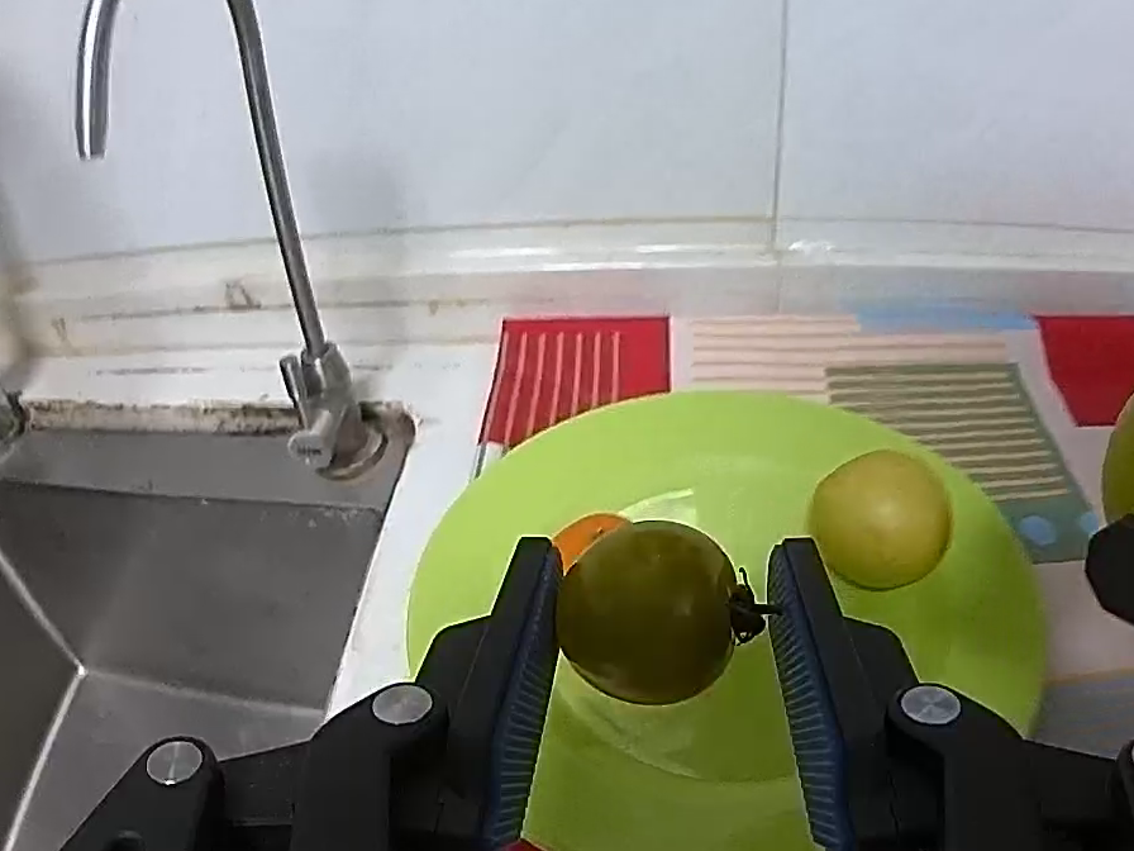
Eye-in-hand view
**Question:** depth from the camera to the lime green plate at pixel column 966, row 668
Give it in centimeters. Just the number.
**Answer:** 22.8

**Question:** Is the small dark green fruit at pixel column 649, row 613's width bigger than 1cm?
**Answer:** Yes.

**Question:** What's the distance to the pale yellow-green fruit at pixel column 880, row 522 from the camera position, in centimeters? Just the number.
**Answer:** 24.8

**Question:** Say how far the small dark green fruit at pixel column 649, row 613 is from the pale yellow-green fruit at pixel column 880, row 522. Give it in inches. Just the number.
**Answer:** 6.4

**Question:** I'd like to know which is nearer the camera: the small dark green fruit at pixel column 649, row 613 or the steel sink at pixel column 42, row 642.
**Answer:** small dark green fruit

